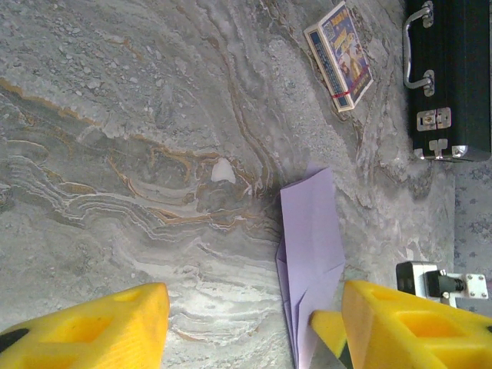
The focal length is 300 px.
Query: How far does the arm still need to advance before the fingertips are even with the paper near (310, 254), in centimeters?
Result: Around 16.0 cm.
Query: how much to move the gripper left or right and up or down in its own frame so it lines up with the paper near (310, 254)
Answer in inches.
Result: Right by 2.1 in / down by 4.3 in.
